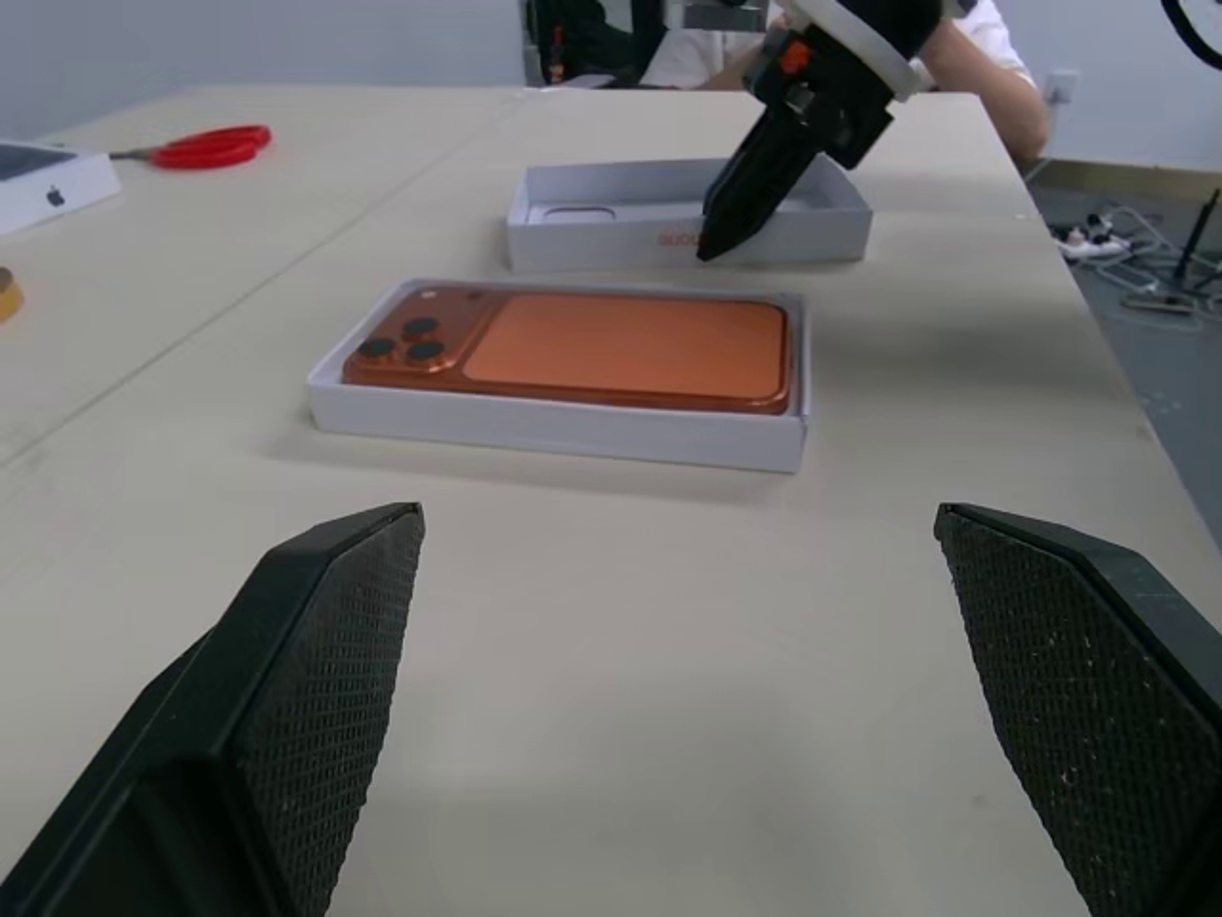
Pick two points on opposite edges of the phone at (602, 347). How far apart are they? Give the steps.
True size ≈ 15.7 cm
Opposite edges: (373, 332), (792, 360)
Size in the image = sqrt((792 - 373)^2 + (360 - 332)^2) = 420 px
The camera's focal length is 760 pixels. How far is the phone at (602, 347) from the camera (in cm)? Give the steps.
Depth = focal length * true size / size in the image = 760 * 15.7 / 420 = 28.4 cm
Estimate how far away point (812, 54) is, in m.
0.312
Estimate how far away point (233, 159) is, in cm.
55.9
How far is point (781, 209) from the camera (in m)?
0.422
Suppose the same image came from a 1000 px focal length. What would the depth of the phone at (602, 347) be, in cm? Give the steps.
Depth = focal length * true size / size in the image = 1000 * 15.7 / 420 = 37.4 cm
